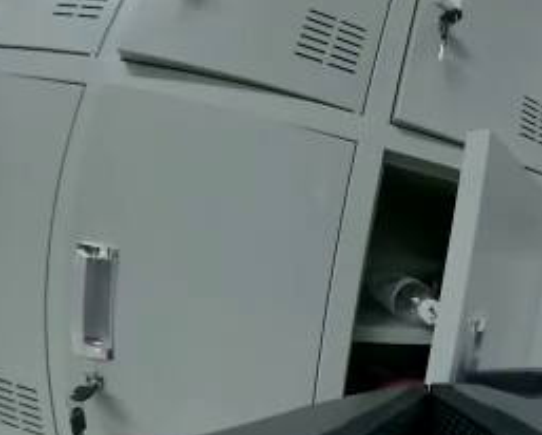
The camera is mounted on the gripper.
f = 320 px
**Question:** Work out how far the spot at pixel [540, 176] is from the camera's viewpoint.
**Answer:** 31.5 centimetres

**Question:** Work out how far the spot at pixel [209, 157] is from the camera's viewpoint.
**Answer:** 32.7 centimetres

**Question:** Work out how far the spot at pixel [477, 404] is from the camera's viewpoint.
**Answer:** 7.0 centimetres

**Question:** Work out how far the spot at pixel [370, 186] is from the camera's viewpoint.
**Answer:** 32.6 centimetres

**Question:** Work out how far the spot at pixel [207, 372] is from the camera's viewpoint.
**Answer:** 32.4 centimetres

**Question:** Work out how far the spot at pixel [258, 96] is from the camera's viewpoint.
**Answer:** 33.0 centimetres

